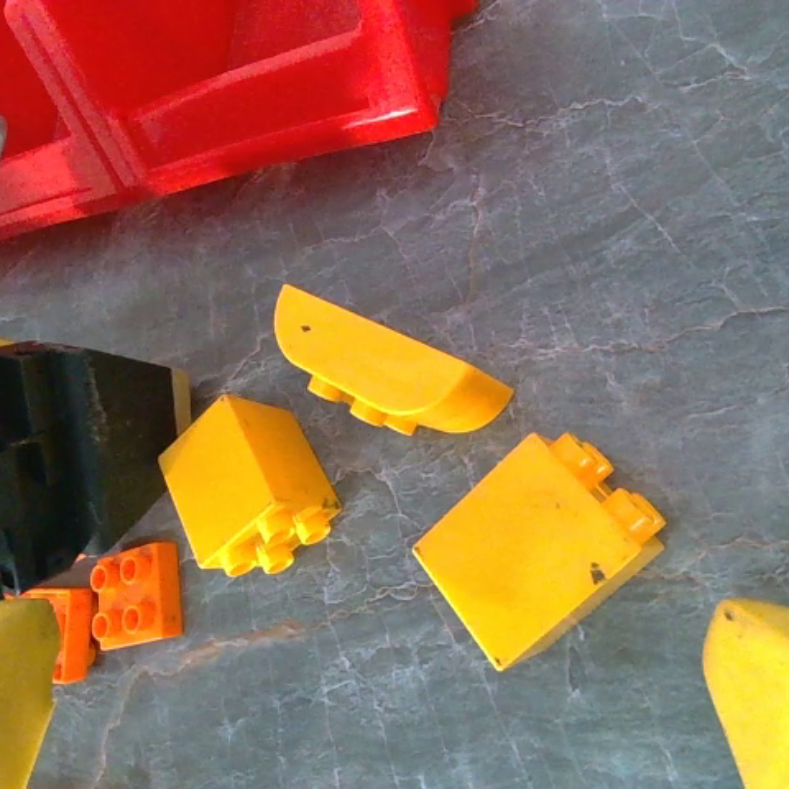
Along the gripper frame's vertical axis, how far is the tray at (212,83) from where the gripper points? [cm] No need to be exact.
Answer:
The up/down offset of the tray at (212,83) from the tool axis, in the end effector's frame, is 7 centimetres up.
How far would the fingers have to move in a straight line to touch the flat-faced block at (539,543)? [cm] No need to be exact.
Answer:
The gap between the jaw tips and the flat-faced block at (539,543) is about 5 centimetres.
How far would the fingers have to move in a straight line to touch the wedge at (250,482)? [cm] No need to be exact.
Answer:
The gap between the jaw tips and the wedge at (250,482) is about 9 centimetres.
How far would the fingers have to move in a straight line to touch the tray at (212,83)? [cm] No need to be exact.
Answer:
The gap between the jaw tips and the tray at (212,83) is about 17 centimetres.
